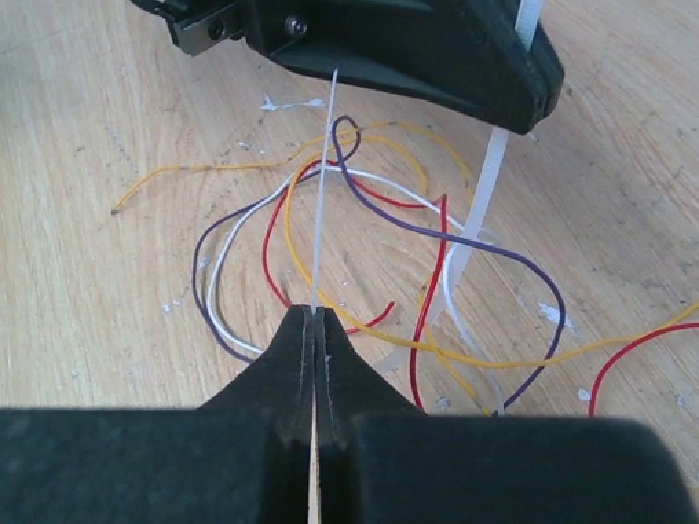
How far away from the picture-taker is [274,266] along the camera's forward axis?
0.267 metres

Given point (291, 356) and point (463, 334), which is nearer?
point (291, 356)

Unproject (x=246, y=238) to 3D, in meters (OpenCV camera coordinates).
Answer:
(-0.053, -0.012, 0.278)

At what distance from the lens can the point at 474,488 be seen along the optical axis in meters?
0.032

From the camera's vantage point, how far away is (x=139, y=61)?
14.47 inches

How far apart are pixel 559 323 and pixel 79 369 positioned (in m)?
0.219

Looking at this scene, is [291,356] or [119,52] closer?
[291,356]

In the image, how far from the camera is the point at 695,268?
0.242 m

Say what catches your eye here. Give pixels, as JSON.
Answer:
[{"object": "wires", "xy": [442, 249]}, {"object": "strap", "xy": [486, 197]}]

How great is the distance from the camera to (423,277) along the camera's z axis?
10.04 inches

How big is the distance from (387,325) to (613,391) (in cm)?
9.5

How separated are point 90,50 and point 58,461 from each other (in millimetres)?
423

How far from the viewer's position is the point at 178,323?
25.5cm

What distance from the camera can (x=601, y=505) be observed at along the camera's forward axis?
0.104 feet

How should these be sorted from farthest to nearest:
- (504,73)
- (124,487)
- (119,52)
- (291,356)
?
(119,52) → (504,73) → (291,356) → (124,487)

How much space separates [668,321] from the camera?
0.758 ft

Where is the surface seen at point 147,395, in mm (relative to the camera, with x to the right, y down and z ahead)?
(-90, 60, 238)

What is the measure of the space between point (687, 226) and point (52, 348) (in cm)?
30.6
